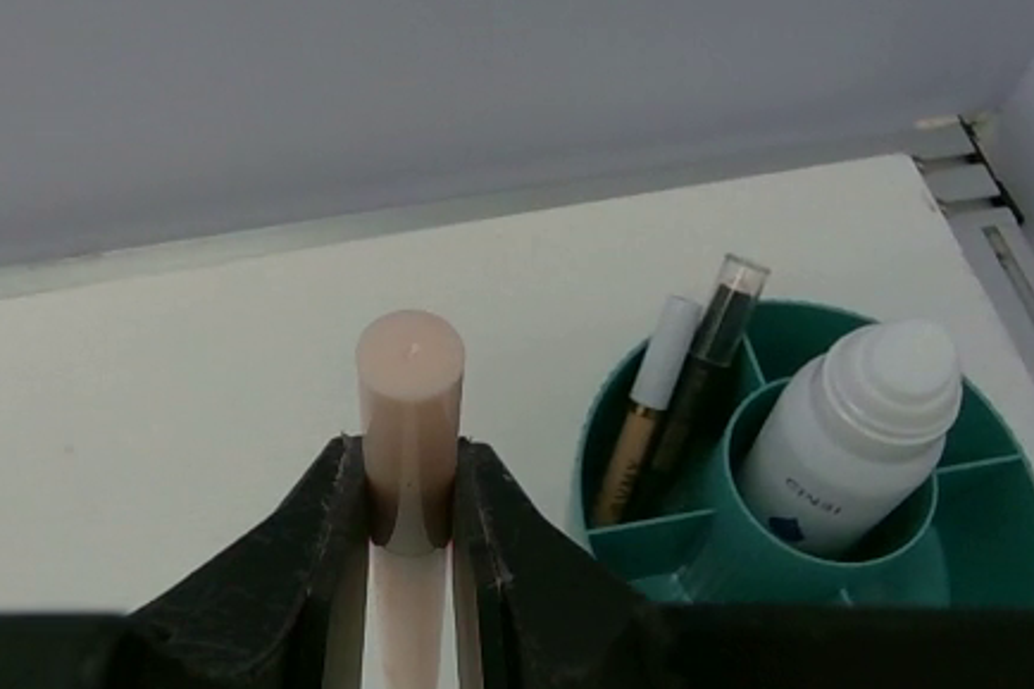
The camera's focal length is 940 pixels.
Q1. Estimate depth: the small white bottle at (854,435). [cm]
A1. approx. 24 centimeters

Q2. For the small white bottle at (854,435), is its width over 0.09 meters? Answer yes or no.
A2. no

